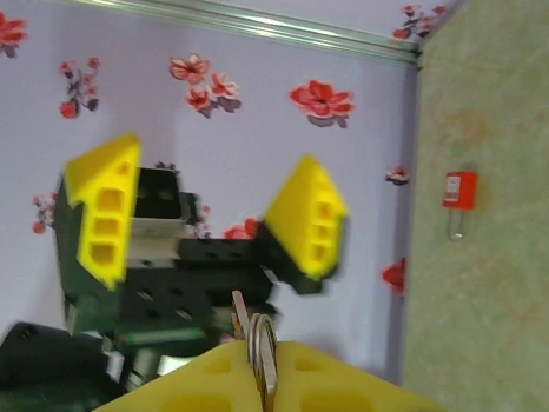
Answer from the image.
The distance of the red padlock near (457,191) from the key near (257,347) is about 53 cm.
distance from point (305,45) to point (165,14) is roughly 26 cm
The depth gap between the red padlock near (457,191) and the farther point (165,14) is 22 cm.
